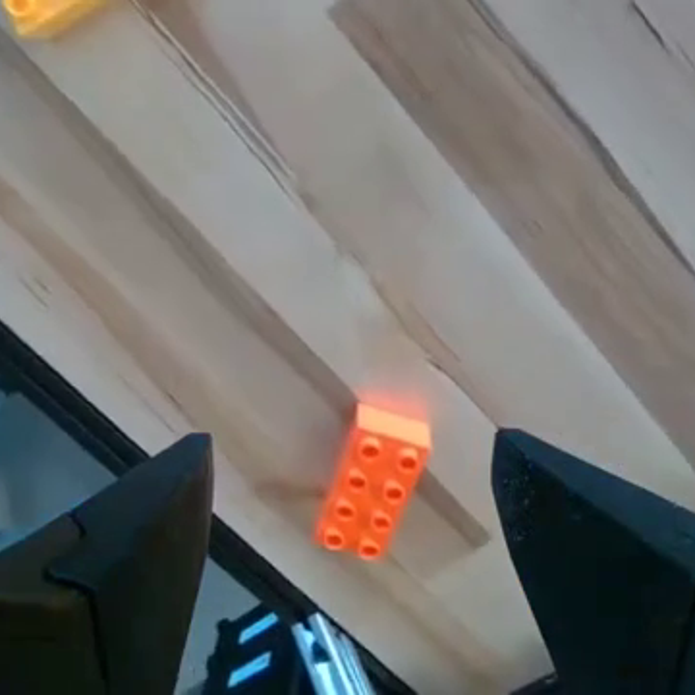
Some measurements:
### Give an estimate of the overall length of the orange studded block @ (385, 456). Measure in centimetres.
6.4 cm.

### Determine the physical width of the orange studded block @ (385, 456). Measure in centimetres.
3.1 cm.

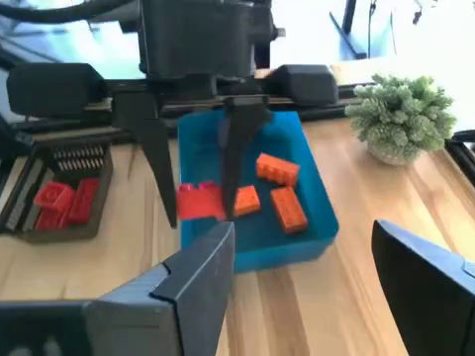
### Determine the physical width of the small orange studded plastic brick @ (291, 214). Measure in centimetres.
3.5 cm.

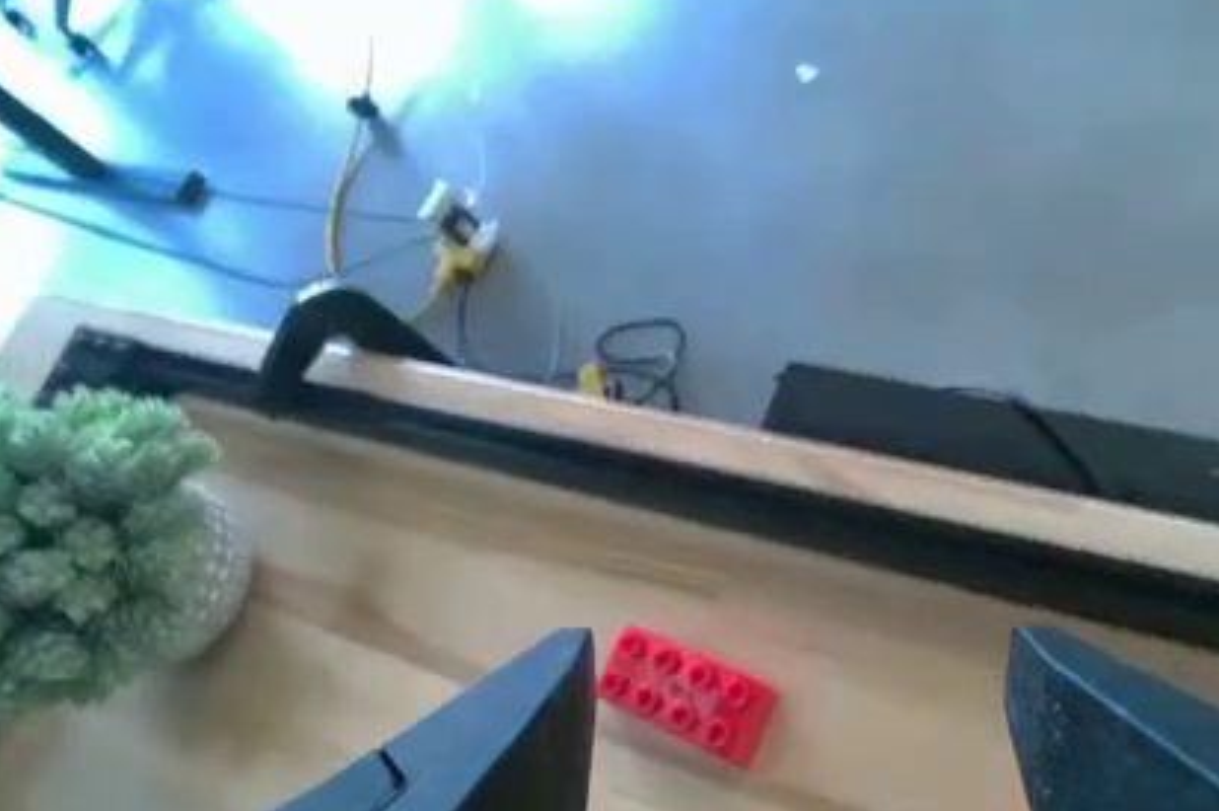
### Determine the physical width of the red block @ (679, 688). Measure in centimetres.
3.1 cm.

